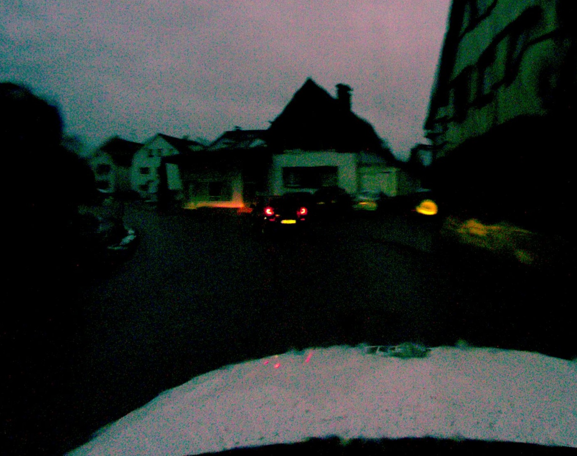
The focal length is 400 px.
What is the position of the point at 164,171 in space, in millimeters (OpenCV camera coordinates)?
(-11106, -5334, 41507)

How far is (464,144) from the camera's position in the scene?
10514 millimetres

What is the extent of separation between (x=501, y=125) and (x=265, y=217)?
972 centimetres

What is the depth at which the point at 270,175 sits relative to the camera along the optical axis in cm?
3156

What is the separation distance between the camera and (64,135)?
407 inches

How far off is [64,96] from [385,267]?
8.05 metres

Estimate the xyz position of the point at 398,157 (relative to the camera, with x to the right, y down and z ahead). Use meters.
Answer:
(7.63, -4.88, 27.30)

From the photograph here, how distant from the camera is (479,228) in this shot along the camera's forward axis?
30.6 ft

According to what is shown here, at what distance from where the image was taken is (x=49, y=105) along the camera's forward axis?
10.8m

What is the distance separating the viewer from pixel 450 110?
1185 cm

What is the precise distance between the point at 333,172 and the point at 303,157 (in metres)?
2.56

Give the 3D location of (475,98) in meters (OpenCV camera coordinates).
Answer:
(4.82, -3.34, 9.54)

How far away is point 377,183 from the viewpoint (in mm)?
28057

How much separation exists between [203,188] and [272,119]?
9655 millimetres

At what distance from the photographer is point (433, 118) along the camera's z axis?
81.6ft

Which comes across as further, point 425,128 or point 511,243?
point 425,128

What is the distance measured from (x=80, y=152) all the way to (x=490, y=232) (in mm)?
9772

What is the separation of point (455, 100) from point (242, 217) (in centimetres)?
2429

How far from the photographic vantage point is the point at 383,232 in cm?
1454
